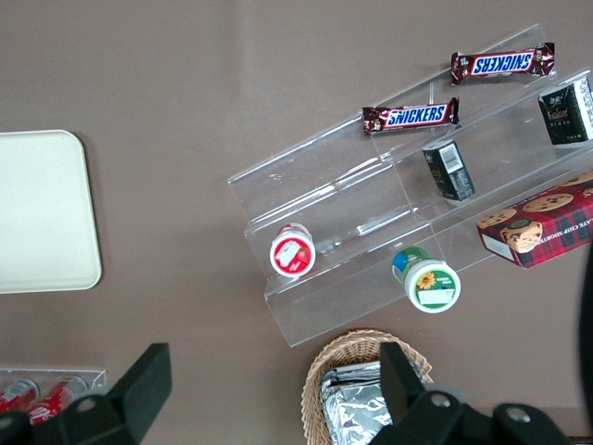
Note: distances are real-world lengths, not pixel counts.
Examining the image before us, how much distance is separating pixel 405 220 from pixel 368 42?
26.4 centimetres

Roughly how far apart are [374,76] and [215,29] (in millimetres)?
237

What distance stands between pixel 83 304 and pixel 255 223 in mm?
315

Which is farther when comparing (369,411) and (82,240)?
(82,240)

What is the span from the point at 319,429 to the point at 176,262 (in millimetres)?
354

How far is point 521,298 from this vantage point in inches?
23.19

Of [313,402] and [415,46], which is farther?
[313,402]

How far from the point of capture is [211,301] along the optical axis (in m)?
0.599

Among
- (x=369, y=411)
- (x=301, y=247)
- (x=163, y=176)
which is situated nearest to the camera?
(x=301, y=247)

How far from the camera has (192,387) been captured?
62.4cm

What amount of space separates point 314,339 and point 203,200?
0.943 feet

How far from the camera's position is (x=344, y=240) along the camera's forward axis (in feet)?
1.890

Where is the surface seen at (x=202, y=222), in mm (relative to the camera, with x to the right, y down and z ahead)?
(-156, 5, 575)

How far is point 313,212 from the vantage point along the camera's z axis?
567 mm

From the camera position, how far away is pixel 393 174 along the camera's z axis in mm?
558

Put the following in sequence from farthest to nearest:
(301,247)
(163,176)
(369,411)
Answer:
(163,176) → (369,411) → (301,247)

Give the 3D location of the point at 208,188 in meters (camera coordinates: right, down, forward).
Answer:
(-0.143, -0.048, 0.565)

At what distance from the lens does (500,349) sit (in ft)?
1.993

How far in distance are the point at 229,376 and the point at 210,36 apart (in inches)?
21.01

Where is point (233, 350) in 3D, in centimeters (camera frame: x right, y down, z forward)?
(-11.5, 21.8, 61.2)

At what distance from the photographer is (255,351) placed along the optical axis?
2.009 ft

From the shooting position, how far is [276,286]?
49.8 centimetres
